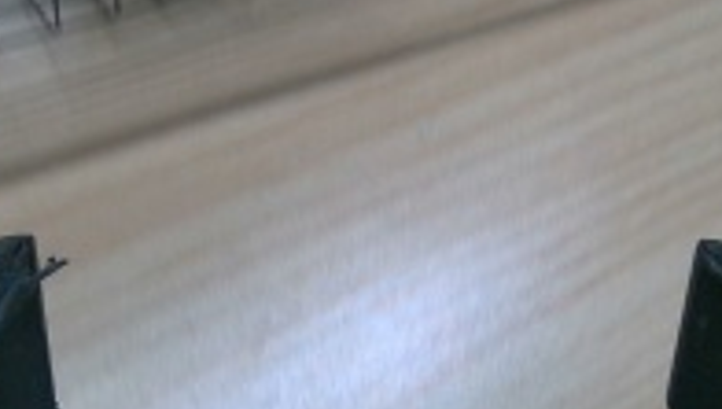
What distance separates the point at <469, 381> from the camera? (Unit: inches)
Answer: Around 5.7 in.
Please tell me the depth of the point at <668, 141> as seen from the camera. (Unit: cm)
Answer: Around 19.9 cm.
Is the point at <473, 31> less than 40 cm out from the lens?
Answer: Yes.
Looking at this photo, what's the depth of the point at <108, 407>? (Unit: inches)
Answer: Around 5.0 in.
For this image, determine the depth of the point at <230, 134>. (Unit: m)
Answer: Around 0.170 m.
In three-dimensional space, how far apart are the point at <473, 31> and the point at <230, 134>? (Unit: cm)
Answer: Around 7.4 cm.
